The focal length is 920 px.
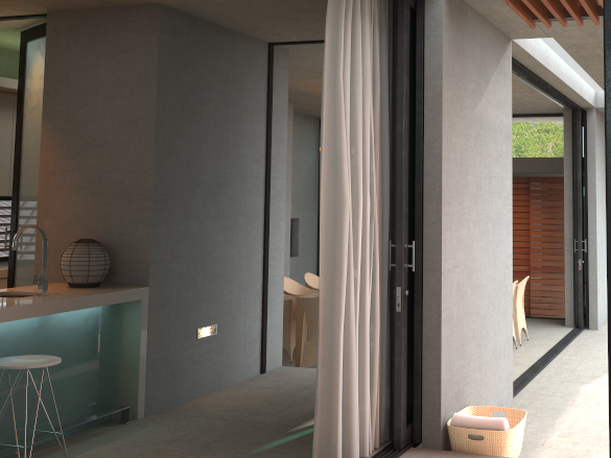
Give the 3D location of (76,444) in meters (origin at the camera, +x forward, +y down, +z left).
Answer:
(6.12, 1.31, 1.40)

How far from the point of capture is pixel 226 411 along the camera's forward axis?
6987 millimetres

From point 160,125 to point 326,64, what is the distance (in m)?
1.91

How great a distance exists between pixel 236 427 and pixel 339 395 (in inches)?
53.3

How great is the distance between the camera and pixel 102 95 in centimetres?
695

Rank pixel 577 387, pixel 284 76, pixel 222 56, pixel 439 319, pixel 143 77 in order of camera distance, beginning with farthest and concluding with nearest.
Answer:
pixel 577 387, pixel 284 76, pixel 222 56, pixel 143 77, pixel 439 319

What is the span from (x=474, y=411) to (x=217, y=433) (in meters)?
1.73

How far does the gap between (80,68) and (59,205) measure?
1.03 m

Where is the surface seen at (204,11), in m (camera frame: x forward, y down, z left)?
(7.01, -1.66, 0.78)

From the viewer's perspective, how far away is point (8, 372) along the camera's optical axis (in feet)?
17.7

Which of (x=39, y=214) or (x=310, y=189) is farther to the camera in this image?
(x=310, y=189)

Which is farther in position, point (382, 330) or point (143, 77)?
point (143, 77)

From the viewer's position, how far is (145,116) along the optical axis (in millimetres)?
6794

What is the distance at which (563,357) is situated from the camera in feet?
36.5

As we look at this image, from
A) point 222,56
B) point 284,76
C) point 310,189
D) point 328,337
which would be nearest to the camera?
point 328,337

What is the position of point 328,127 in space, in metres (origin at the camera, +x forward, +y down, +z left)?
(5.37, -0.59, -0.13)

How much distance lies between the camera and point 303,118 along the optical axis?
15.4 meters

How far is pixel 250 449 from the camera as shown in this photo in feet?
19.5

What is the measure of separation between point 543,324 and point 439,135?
8627 millimetres

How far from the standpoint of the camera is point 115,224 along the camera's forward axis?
22.7ft

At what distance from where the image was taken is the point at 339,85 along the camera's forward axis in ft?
17.5

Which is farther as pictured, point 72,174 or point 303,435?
point 72,174

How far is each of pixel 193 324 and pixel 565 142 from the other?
8.04 meters
